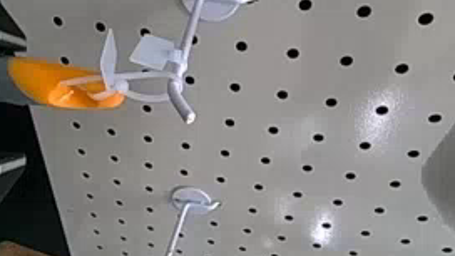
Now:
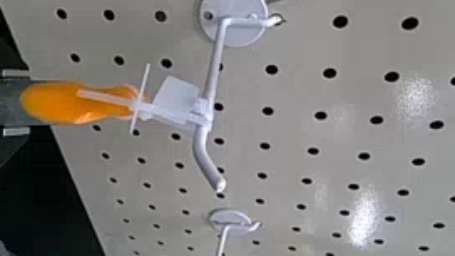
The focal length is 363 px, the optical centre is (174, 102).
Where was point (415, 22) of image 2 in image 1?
[368, 11]
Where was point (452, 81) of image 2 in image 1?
[396, 68]
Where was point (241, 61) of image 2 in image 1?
[215, 35]
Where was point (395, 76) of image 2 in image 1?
[349, 60]
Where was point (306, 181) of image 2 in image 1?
[265, 161]
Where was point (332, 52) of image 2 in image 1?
[295, 33]
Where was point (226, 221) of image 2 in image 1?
[187, 199]
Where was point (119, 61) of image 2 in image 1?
[100, 27]
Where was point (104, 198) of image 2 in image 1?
[70, 170]
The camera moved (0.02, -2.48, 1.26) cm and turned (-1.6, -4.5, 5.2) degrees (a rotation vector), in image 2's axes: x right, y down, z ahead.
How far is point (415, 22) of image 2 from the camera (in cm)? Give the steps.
In image 1: (368, 11)
Lens distortion: small
Without the rotation = (368, 11) rotated by (1.6, 4.5, -5.2) degrees = (398, -24)
Shift in y = -24 − 22 = -46 px
Pixels from centre = -24 − 102 = -126 px
Depth = (focal length × move down − pixels from centre × move ahead) / shift = (363 × (-2.48) − (-126) × 1.26) / (-46) = (-900.24 − (-158.76)) / (-46) = -741.48 / (-46) = 16.1 cm
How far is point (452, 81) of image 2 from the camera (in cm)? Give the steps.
In image 1: (396, 68)
Lens distortion: small
Without the rotation = (396, 68) rotated by (1.6, 4.5, -5.2) degrees = (433, 33)
Shift in y = 33 − 81 = -48 px
Pixels from centre = 33 − 102 = -69 px
Depth = (focal length × move down − pixels from centre × move ahead) / shift = (363 × (-2.48) − (-69) × 1.26) / (-48) = (-900.24 − (-86.94)) / (-48) = -813.3 / (-48) = 16.9 cm
